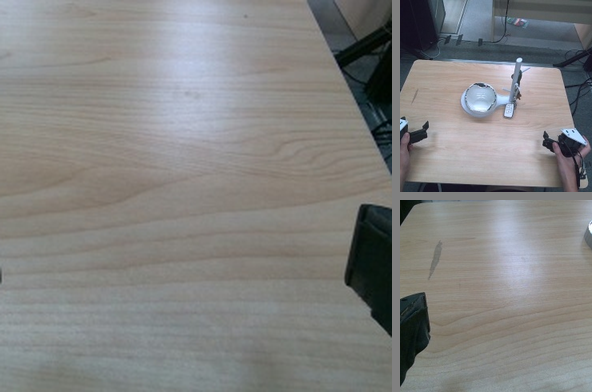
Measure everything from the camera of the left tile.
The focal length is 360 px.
Distance of the surface at (93, 252) from the lens? A rough figure will do. Say it as you would aloud. Answer: Fourteen centimetres.
Given the surface at (329, 283) and the surface at (255, 356), return the one farther from the camera. Answer: The surface at (329, 283).
the surface at (368, 52) or the surface at (126, 371) nearer to camera Answer: The surface at (126, 371).
Of the surface at (256, 373) and the surface at (211, 46), which sits deeper in the scene? Answer: The surface at (211, 46).
what's the real distance the surface at (256, 373) to the surface at (211, 46)
A rough figure will do. Say it as you would aloud. Answer: Twenty centimetres.
